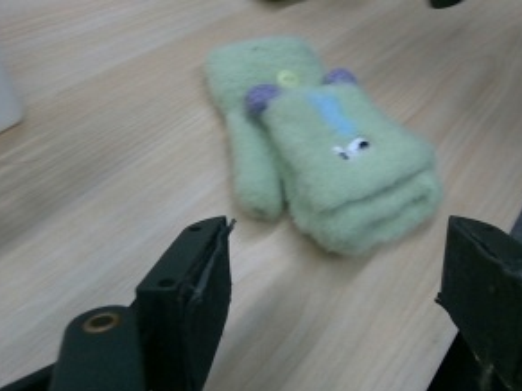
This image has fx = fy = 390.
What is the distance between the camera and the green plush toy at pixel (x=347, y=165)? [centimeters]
14.8 cm.
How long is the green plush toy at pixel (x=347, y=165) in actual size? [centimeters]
11.5 cm.
